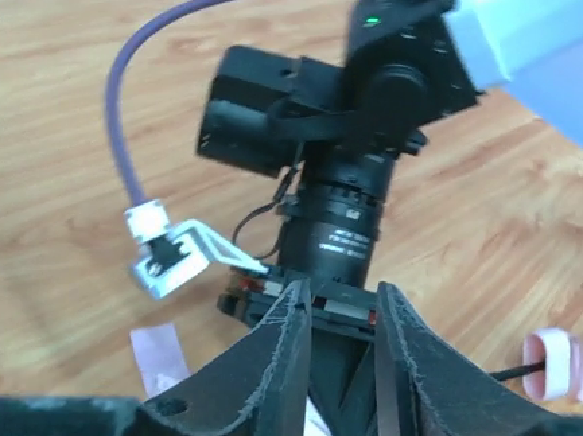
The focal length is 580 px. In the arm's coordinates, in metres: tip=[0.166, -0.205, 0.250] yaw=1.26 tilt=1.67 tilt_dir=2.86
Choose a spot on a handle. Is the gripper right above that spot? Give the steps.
Handle: pixel (555, 366)
Where the gripper would land: below the image
Gap right in the image ≈ 0.224 m
Gap up in the image ≈ 0.136 m
Image right, in the arm's axes = (cos(yaw), sin(yaw)) = (cos(1.26), sin(1.26)) = (0.306, 0.952)
Image up, in the arm's axes = (-sin(yaw), cos(yaw)) = (-0.952, 0.306)
Move = gap right · image right + gap up · image up = 0.224 · (0.306, 0.952) + 0.136 · (-0.952, 0.306) = (-0.061, 0.255) m
New position = tip + move = (0.166, -0.205) + (-0.061, 0.255) = (0.105, 0.050) m
Length of the move = √((-0.061)² + 0.255²) = 0.262 m
Lined up (within 0.02 m)? 0.262 ≥ 0.02, so no
